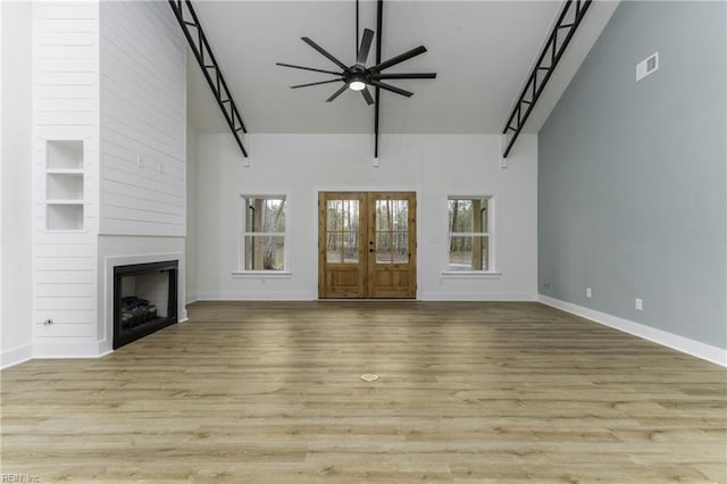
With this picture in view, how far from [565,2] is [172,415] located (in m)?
6.17

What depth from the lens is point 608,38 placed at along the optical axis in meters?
4.59

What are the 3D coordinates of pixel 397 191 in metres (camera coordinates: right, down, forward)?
(0.66, -1.00, 6.60)

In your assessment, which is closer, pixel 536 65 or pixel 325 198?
pixel 536 65

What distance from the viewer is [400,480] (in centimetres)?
158

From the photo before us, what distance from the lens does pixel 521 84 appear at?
5508 mm

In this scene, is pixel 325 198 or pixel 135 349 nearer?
pixel 135 349

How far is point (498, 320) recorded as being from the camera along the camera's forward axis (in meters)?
4.84

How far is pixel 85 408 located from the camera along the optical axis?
2248mm

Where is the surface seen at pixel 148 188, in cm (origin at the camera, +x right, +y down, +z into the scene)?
(-258, -65, 402)

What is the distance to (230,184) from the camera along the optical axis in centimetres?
656

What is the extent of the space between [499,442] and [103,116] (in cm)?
436

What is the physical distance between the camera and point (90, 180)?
3.29m

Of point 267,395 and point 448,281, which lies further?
point 448,281

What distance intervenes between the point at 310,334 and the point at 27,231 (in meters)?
2.96

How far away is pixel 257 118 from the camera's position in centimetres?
619

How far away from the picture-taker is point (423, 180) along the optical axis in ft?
21.6

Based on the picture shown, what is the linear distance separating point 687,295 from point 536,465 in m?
3.07

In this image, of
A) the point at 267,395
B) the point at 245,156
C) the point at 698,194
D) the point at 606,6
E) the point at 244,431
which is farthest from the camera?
the point at 245,156

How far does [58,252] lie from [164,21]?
10.4ft

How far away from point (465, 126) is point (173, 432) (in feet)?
20.7

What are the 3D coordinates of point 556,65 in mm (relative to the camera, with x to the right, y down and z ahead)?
(2801, -2569, 4875)

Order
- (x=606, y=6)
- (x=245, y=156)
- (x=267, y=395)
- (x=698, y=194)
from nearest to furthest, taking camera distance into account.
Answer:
(x=267, y=395) < (x=698, y=194) < (x=606, y=6) < (x=245, y=156)
